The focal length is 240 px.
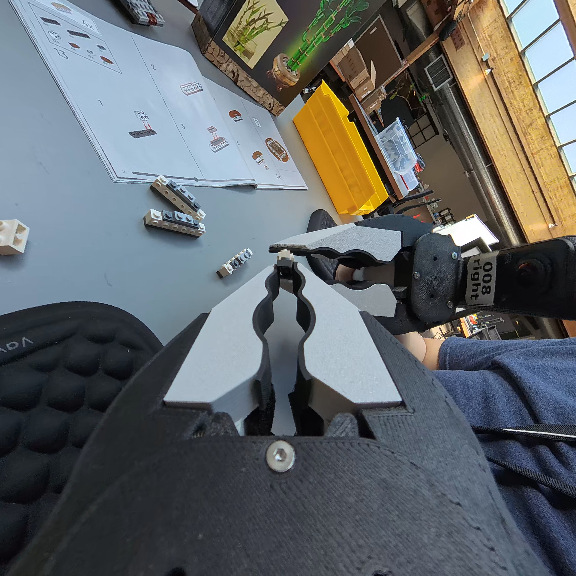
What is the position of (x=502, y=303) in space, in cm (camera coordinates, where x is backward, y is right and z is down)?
(-16.1, 14.3, 1.0)

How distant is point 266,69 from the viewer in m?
0.420

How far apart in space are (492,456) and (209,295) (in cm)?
28.1

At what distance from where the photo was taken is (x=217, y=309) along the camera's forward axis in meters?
0.098

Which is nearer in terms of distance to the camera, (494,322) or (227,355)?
(227,355)

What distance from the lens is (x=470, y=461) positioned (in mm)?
52

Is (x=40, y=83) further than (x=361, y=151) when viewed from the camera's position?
No

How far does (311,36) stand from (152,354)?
1.747ft

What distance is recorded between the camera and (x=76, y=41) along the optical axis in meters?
0.206

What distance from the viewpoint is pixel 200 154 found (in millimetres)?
277

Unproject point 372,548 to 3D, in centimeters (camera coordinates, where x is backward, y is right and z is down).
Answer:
(-3.9, 1.4, 4.2)

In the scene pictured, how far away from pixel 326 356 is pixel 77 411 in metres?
0.123

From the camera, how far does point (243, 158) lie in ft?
1.091

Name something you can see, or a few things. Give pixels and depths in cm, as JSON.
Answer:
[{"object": "open booklet", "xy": [149, 103], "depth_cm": 24.6}, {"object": "bench", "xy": [78, 255], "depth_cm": 15.1}]

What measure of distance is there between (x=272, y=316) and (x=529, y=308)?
0.153 meters

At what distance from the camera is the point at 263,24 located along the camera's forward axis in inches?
14.16

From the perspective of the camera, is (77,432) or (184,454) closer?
(184,454)

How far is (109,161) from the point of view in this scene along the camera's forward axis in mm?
190
